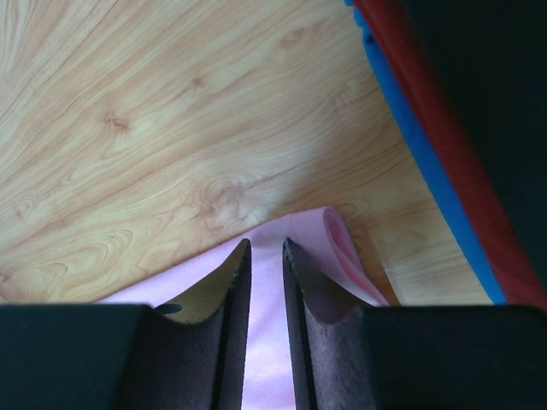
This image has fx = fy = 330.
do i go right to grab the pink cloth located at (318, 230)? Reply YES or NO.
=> YES
